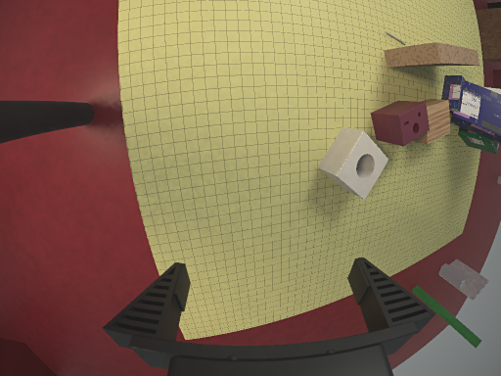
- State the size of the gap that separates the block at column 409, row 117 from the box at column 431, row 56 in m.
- Roughly 0.052 metres.
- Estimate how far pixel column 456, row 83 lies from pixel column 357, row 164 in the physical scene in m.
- Roughly 0.287 metres.
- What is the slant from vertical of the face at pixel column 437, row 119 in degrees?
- Roughly 90°.
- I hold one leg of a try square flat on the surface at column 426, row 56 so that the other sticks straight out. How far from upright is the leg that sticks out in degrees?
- Roughly 90°.
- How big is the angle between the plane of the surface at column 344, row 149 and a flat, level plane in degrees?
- Roughly 90°.
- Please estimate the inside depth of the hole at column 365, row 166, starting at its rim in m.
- Roughly 0.027 metres.
